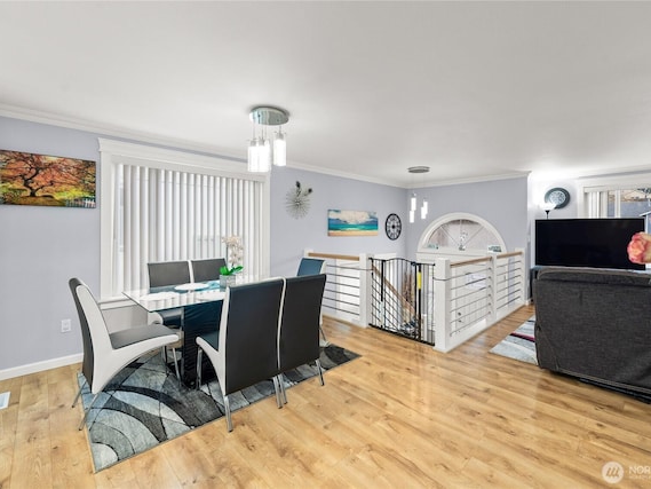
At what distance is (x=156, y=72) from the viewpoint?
2153 mm

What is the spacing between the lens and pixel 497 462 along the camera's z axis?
1.70 m

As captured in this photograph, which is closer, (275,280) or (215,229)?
(275,280)

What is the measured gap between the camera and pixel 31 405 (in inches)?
95.4

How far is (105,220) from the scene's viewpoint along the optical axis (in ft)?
10.7

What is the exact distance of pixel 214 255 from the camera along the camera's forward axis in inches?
162

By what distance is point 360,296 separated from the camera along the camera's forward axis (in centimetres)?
415

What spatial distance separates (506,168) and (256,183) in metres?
3.98

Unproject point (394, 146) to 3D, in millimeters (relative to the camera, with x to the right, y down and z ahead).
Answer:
(860, -1225, 3827)

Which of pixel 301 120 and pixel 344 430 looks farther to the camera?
pixel 301 120

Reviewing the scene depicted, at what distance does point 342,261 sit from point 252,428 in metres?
3.57

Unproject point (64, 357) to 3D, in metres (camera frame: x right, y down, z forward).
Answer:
(-2.50, 1.09, 3.13)

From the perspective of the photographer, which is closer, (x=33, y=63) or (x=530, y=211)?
(x=33, y=63)

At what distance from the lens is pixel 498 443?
1838mm

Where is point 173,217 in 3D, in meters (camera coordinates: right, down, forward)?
(-1.79, -0.33, 3.77)

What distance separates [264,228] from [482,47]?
11.2 ft

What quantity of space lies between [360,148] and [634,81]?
8.33ft

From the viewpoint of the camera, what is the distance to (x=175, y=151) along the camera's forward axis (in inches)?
146

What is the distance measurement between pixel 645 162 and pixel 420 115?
398cm

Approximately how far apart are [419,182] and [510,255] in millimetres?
2561

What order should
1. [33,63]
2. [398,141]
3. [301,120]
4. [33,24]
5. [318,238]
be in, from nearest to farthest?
[33,24] → [33,63] → [301,120] → [398,141] → [318,238]

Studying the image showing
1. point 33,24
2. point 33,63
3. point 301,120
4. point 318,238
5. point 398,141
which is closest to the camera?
point 33,24

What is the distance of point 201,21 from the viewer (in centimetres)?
161
